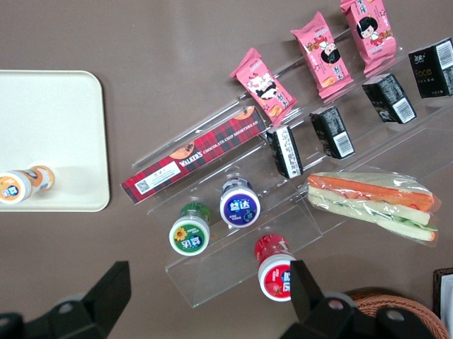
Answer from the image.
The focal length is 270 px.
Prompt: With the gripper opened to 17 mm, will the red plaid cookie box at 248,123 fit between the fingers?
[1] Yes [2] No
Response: 2

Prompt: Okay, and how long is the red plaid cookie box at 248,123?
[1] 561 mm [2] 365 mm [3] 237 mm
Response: 3

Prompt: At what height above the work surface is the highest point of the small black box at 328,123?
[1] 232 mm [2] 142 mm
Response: 2

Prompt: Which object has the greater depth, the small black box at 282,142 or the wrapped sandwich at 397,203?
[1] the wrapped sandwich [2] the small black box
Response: 2

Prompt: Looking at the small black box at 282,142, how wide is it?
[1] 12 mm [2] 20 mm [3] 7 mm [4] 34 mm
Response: 4

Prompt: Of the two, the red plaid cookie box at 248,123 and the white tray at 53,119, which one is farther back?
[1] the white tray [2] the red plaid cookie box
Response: 1

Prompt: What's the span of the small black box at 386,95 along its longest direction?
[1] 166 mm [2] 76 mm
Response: 2

